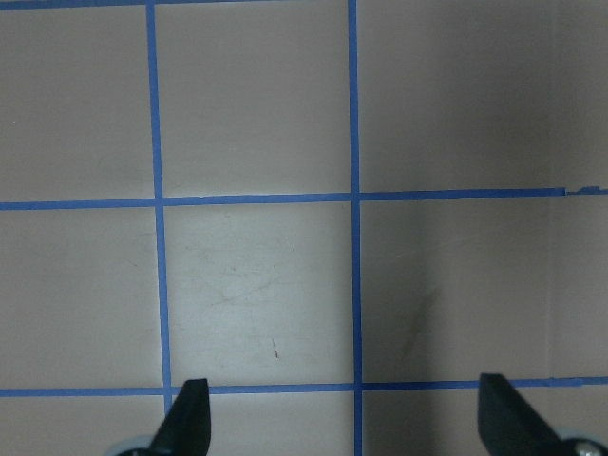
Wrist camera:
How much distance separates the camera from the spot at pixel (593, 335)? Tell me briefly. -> Somewhere near 0.549 m.
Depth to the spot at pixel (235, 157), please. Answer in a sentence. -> It's roughly 0.533 m from the lens.
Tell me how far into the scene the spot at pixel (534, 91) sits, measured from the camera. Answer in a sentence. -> The camera is 0.526 m from the spot at pixel (534, 91).
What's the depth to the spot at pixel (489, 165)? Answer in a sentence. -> That's 0.533 m.
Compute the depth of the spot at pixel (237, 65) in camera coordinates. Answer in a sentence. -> Its depth is about 0.525 m.
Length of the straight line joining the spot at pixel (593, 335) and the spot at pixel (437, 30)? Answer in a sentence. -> I get 0.422 m.
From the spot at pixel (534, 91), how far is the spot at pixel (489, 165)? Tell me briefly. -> Approximately 0.102 m.
